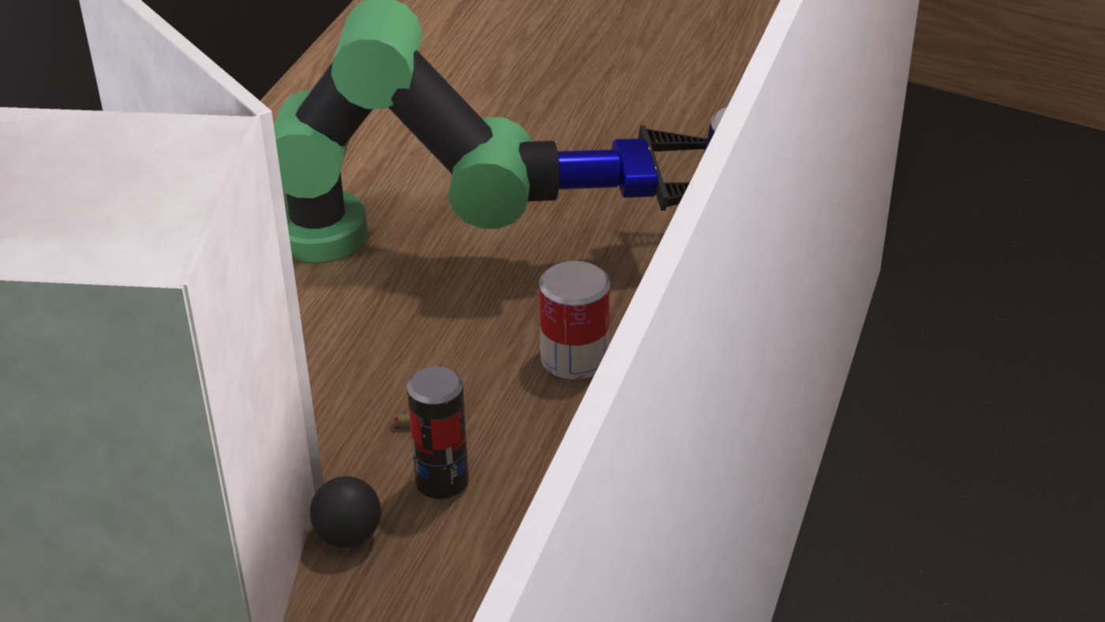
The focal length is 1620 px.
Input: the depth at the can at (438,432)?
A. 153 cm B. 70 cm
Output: A
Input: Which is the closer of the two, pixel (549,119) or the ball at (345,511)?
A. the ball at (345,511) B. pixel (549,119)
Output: A
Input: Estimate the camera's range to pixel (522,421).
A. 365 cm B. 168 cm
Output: B
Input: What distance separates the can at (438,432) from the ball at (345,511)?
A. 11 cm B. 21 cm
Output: A
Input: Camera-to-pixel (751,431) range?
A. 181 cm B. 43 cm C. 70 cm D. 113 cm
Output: A
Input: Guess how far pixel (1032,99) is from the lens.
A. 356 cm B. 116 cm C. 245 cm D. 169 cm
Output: A
